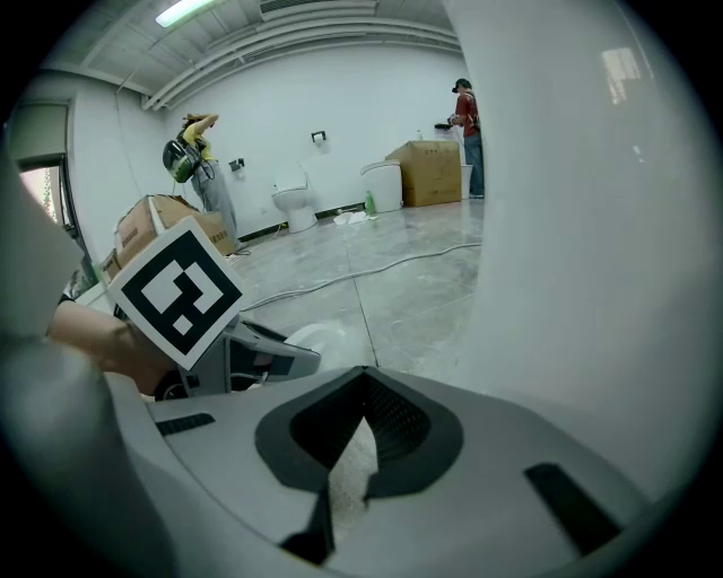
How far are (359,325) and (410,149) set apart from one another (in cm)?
169.2

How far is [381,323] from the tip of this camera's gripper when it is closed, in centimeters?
21.3

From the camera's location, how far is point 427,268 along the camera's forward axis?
465 mm

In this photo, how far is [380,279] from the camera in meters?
0.458

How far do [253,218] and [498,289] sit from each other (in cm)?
267.0

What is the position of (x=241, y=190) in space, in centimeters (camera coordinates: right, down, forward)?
(-161.8, -125.6, 180.9)

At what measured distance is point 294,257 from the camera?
2.647 ft

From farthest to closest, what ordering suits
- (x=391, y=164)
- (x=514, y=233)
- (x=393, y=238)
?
(x=391, y=164)
(x=393, y=238)
(x=514, y=233)

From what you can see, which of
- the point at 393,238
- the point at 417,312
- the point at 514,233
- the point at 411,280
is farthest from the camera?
the point at 393,238

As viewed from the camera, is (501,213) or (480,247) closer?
(501,213)

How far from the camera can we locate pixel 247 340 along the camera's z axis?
111mm

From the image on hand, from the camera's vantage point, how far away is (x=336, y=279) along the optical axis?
49.4 cm

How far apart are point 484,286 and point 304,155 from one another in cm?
245.7

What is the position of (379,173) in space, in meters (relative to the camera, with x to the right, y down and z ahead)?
(0.141, -1.010, 1.381)

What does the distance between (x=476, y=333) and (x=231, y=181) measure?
2.821 metres

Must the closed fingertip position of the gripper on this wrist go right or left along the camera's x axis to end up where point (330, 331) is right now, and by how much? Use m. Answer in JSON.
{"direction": "left", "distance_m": 0.035}

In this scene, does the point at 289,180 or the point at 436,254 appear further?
the point at 289,180

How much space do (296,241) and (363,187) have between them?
1.417 meters

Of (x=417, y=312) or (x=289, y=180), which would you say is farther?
(x=289, y=180)

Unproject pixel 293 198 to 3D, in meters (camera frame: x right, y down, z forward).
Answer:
(-0.642, -0.795, 1.402)

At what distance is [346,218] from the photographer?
143.2cm

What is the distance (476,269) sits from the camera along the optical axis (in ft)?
1.350

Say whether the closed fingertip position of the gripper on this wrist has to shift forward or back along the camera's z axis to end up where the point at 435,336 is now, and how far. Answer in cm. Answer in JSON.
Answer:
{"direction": "forward", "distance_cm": 15.6}

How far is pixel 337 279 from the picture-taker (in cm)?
49.4

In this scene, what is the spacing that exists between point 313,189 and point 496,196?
7.776ft

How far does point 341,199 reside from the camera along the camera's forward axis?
212.4 centimetres

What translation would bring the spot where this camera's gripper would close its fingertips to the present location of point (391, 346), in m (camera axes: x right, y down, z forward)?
(0.052, 0.046, 0.159)
